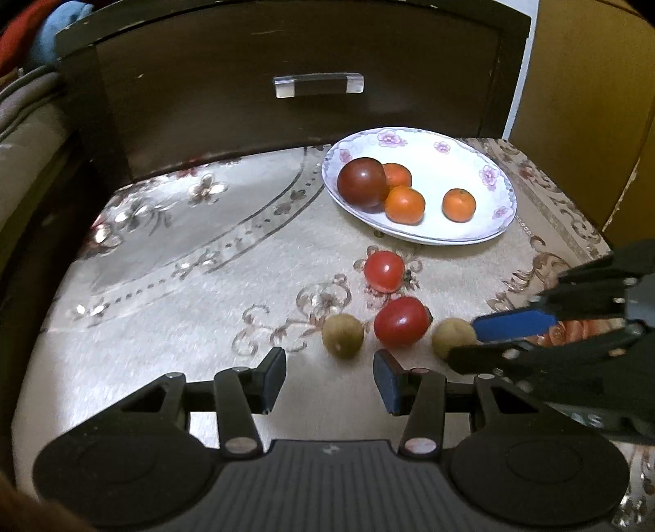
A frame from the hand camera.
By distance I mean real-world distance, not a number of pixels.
The distance of the spot at pixel (291, 411) from the spot at pixel (113, 172) is about 0.324 metres.
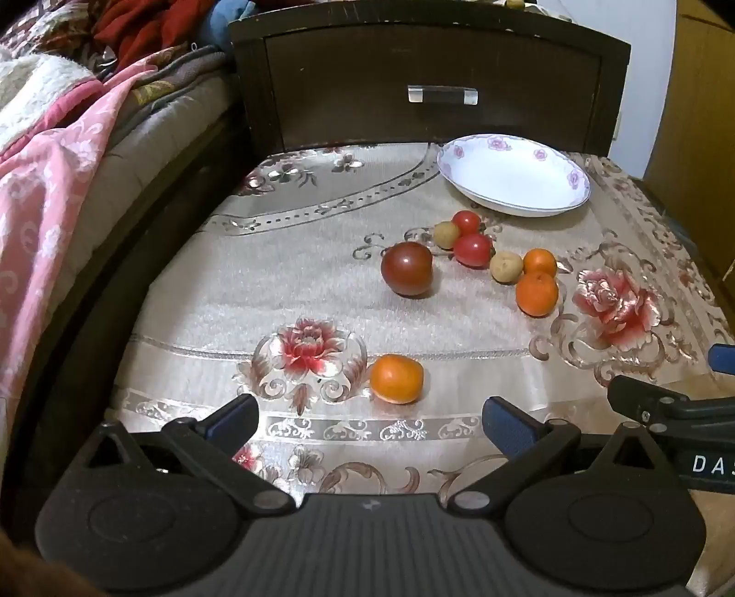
The distance of the spot at pixel (514, 233) from the spot at pixel (293, 65) is about 0.343 metres.
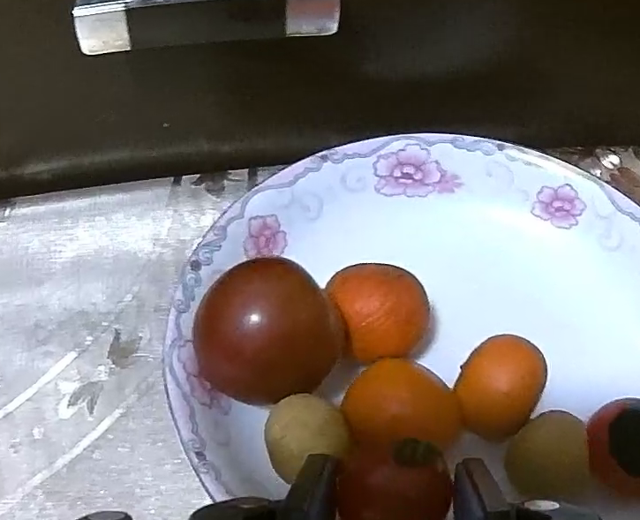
The distance of the spot at pixel (314, 216) from the spot at pixel (181, 52) is about 0.080 metres.
